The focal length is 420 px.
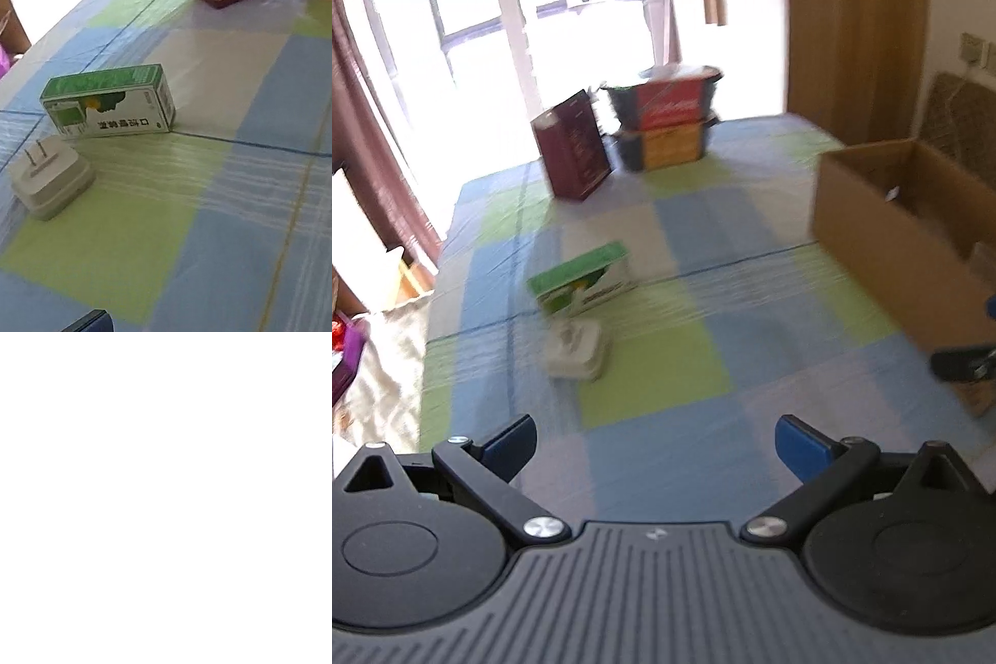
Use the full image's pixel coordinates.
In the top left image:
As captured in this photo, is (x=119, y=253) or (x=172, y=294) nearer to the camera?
(x=172, y=294)

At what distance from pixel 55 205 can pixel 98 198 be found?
3.6 cm

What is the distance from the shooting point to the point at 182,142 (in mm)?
365

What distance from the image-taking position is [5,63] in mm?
1115

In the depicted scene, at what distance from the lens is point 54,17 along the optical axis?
4.286 feet

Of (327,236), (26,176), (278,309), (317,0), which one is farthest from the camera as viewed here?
(317,0)

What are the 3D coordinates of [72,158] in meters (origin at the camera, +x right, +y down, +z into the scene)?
(-0.078, -0.007, 0.347)

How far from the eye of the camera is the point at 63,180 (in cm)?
34.1

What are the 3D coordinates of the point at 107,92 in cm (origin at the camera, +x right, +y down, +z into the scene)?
(-5.1, -6.3, 35.8)

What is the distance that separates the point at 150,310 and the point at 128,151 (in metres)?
0.155

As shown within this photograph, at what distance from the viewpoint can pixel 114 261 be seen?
0.298 m

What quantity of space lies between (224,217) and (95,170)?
130 millimetres

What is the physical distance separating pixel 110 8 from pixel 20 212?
1.204 feet

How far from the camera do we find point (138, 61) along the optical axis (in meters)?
0.477

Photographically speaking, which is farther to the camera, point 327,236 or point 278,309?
point 327,236

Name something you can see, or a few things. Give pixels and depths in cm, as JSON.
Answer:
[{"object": "white plug adapter", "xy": [52, 178], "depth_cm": 33.6}]

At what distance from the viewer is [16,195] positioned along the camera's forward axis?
13.93 inches

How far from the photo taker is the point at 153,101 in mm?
356
